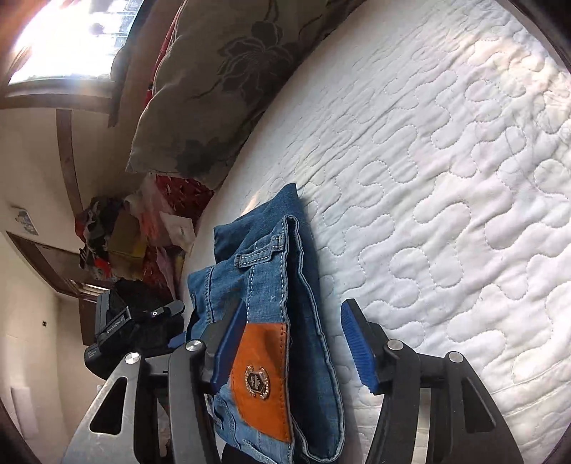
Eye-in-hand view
what is distance of the jeans near [282, 286] to the camera
=> about 13.4 cm
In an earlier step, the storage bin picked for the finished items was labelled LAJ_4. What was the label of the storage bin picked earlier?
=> The storage bin was labelled LAJ_4.
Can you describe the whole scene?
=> A blue denim item with an orange-brown patch lies on a white, quilted-looking surface, with black gripper fingers near it. A grey patterned pillow rests further back, and there is a dim, cluttered area of the room beyond it.
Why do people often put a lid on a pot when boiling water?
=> A lid keeps heat in, so the water boils sooner.
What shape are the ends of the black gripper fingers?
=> Blunt and rounded
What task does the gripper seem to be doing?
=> It seems to be handling or folding a piece of clothing on a bed.
Could you check if pixel [139, 98] is closer to the camera than 100 cm? Write 1 for yes and 0 for no.
=> 1
